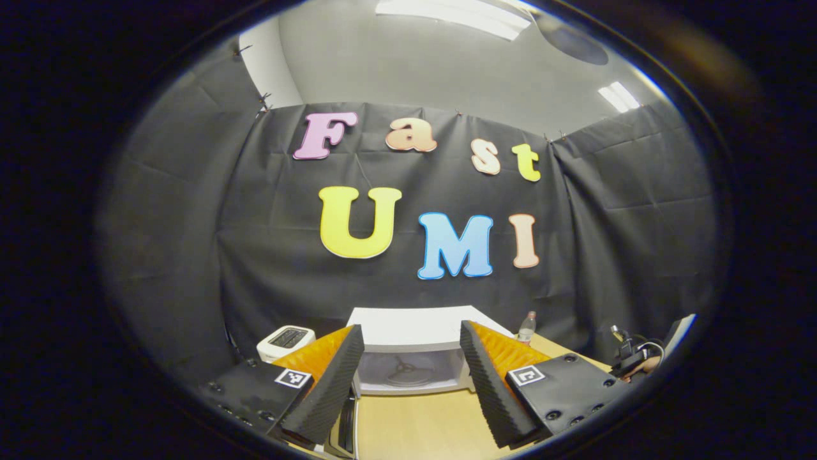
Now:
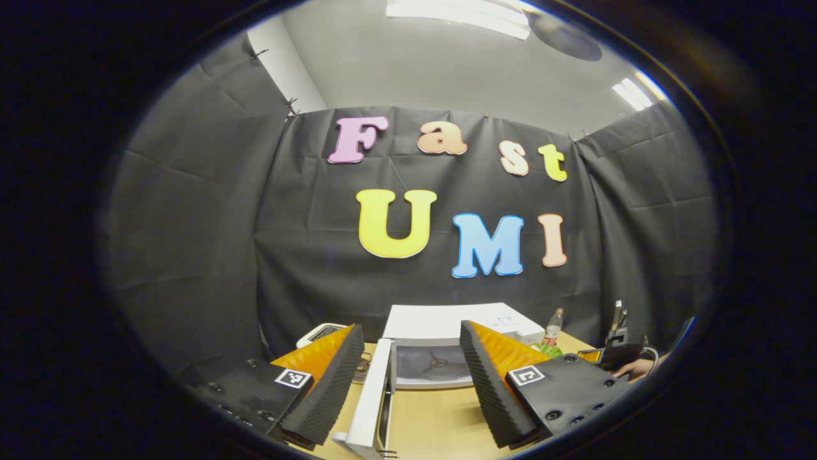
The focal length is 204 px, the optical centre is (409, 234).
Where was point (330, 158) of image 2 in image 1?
[296, 154]
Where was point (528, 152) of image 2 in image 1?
[501, 151]
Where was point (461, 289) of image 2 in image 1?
[427, 291]
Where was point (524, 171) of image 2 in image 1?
[496, 170]
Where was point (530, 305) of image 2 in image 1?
[500, 308]
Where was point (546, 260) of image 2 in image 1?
[517, 262]
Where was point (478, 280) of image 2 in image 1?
[445, 281]
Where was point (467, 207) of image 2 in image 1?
[434, 207]
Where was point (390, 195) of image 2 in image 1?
[354, 193]
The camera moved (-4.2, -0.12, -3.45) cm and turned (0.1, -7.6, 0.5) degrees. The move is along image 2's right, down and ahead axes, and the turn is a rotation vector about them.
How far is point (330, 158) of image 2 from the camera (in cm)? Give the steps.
Match in image 1: (296, 154)
Lens distortion: too large to triangulate
Estimated depth ≈ 90.8 cm
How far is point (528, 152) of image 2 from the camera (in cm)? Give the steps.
Match in image 1: (501, 151)
Lens distortion: too large to triangulate
Estimated depth ≈ 100.3 cm
